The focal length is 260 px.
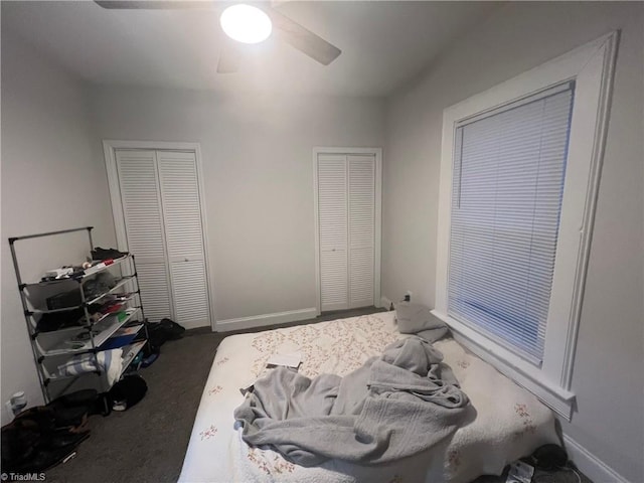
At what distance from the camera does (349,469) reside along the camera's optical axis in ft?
3.53

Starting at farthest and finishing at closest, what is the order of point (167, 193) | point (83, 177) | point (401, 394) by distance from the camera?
point (167, 193) > point (83, 177) > point (401, 394)

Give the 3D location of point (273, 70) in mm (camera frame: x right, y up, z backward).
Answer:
(-428, 1495, -2277)

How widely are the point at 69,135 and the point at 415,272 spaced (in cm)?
334

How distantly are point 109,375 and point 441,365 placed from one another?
7.70 ft

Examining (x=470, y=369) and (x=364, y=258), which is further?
(x=364, y=258)

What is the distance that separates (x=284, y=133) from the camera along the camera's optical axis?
2891 mm

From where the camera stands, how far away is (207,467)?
1.08 metres

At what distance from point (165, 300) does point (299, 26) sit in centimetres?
289

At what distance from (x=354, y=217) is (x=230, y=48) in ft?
7.01

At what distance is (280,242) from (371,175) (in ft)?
4.56

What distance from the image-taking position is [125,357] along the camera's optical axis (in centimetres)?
222

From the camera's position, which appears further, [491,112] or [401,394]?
[491,112]

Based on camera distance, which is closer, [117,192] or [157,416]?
[157,416]

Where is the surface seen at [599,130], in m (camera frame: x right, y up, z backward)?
(1.26, 0.50, -1.18)

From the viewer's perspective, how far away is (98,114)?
2.52 m

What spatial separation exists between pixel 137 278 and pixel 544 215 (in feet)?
11.5

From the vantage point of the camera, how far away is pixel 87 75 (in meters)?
2.31

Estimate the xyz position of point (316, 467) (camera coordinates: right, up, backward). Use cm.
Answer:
(-2, -94, -108)

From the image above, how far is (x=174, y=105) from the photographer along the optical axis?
8.64 feet

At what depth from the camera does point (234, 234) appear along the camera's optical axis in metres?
2.96

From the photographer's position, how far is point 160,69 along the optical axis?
2229 mm

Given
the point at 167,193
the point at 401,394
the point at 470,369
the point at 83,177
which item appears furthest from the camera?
the point at 167,193
